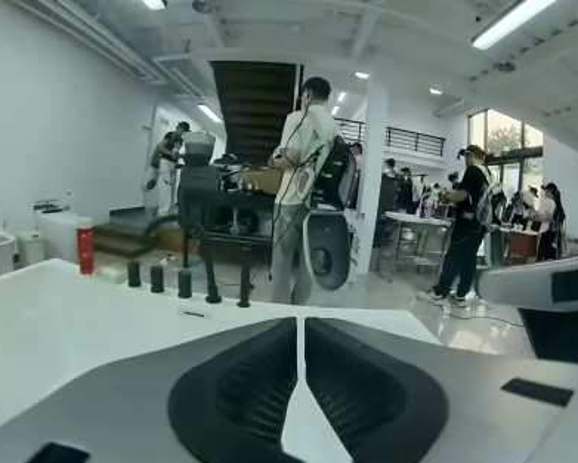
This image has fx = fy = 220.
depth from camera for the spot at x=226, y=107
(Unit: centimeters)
397.7
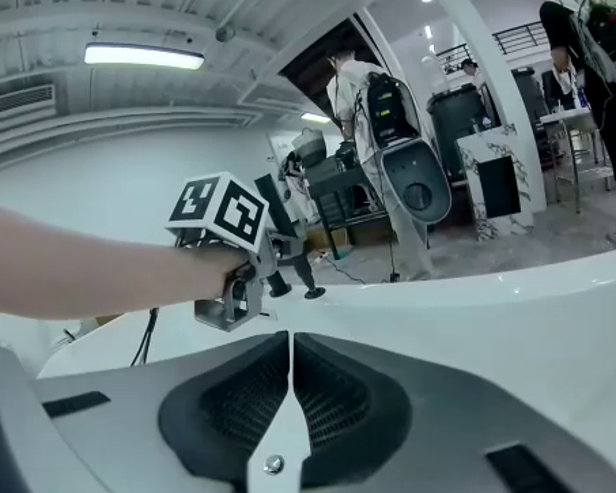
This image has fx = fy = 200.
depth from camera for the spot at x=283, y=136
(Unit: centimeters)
498.3
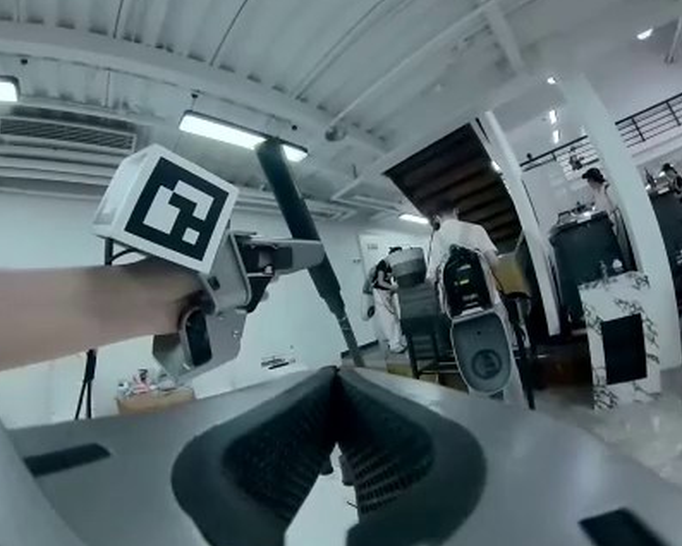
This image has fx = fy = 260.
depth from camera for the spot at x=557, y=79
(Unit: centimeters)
177.6
